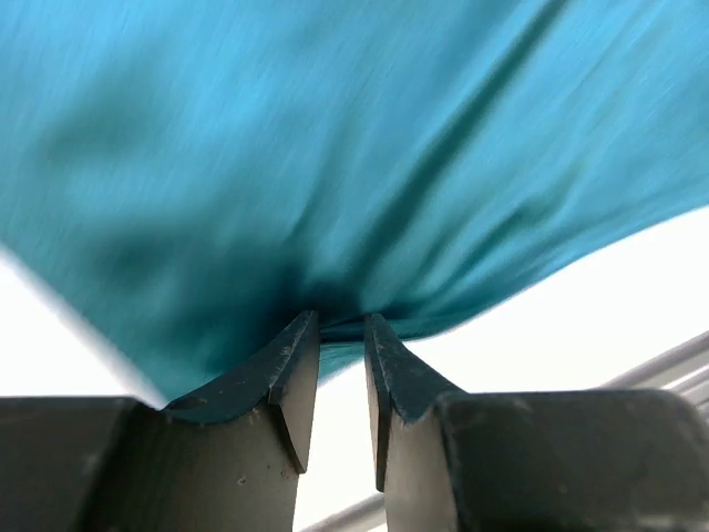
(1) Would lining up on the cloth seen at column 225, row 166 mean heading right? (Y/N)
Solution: N
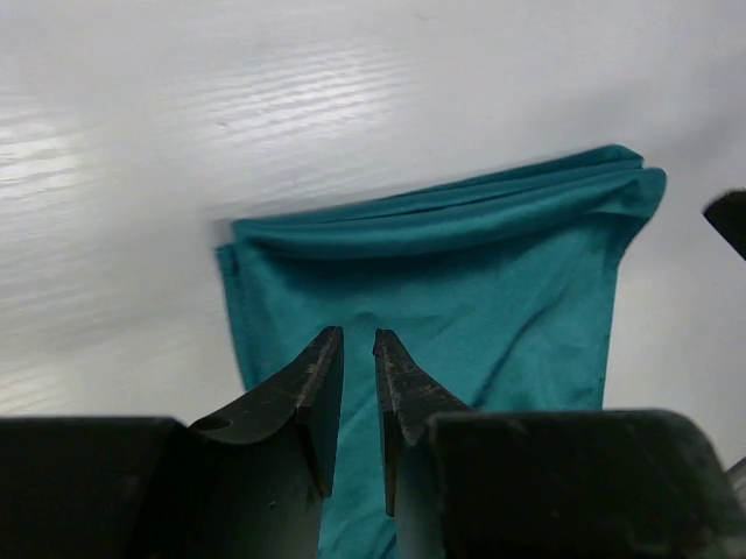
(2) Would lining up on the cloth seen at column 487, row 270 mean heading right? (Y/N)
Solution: Y
